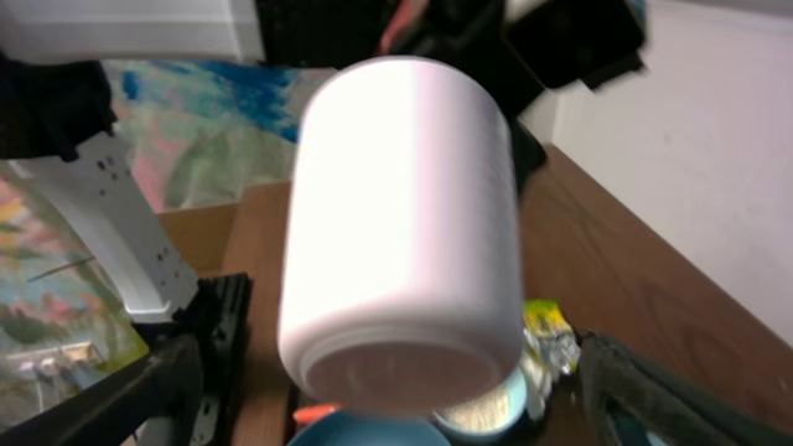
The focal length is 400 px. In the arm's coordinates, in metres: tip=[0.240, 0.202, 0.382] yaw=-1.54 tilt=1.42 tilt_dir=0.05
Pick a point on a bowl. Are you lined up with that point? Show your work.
Bowl: pixel (384, 428)
Going straight down, the gripper lands at: (391, 368)
Error right in the picture ≈ -0.043 m
Error up in the picture ≈ 0.182 m (as if seen from straight overhead; perspective puts the point's pixel below the landing spot)
Picture right, in the arm's axes = (cos(yaw), sin(yaw)) = (cos(-1.54), sin(-1.54)) = (0.031, -1.000)
Picture up, in the arm's axes = (-sin(yaw), cos(yaw)) = (1.000, 0.031)
Move = error right · picture right + error up · picture up = -0.043 · (0.031, -1.000) + 0.182 · (1.000, 0.031) = (0.181, 0.049) m
Target = tip + move = (0.240, 0.202) + (0.181, 0.049) = (0.421, 0.251) m
Length of the move = √(0.181² + 0.049²) = 0.188 m
Lined up (within 0.02 m)? 0.188 ≥ 0.02, so no
